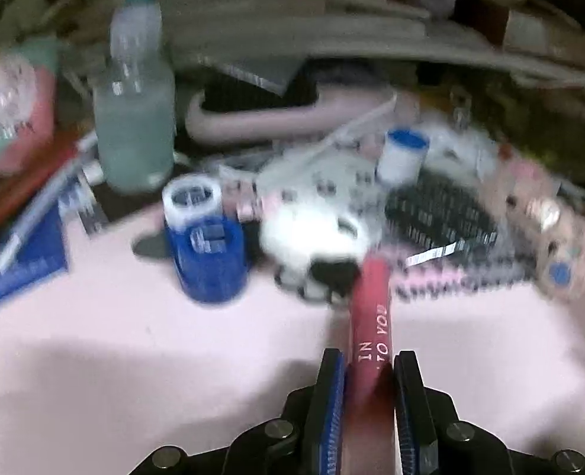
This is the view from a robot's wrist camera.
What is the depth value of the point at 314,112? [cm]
25.4 cm
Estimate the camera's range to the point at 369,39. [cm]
25.4 cm
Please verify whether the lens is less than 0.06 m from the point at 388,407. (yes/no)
no
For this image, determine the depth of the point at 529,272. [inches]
7.4 in
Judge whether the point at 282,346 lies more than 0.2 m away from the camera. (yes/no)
no
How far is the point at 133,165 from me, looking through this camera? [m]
0.192 m
